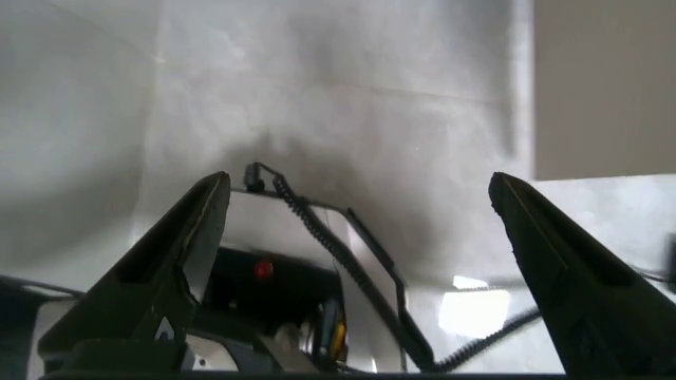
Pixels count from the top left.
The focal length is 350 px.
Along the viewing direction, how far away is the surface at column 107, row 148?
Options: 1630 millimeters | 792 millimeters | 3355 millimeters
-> 792 millimeters
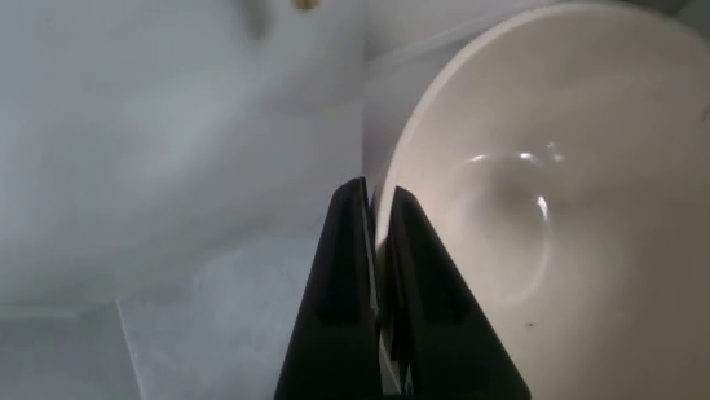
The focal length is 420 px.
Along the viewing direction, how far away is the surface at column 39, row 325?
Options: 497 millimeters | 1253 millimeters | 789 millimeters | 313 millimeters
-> 497 millimeters
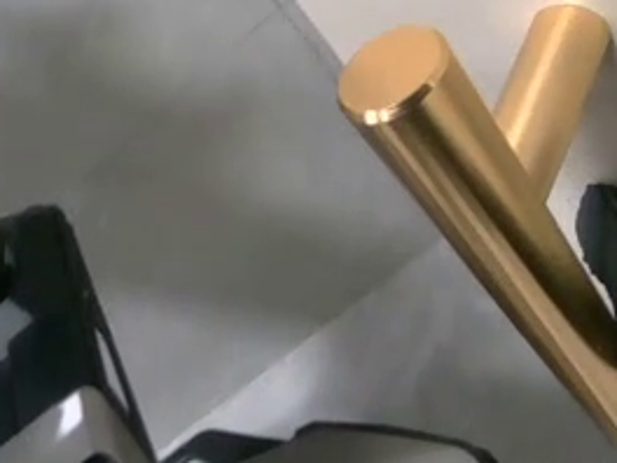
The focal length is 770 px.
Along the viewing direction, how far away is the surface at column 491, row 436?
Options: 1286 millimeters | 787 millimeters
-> 787 millimeters
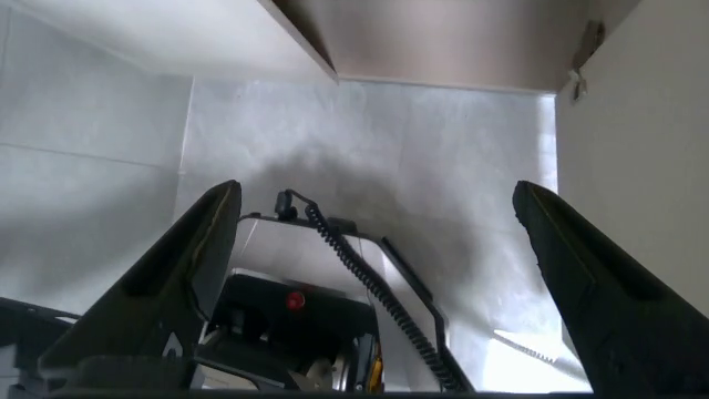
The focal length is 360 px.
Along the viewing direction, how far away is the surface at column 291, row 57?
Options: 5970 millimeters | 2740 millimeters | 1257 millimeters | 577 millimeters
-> 577 millimeters
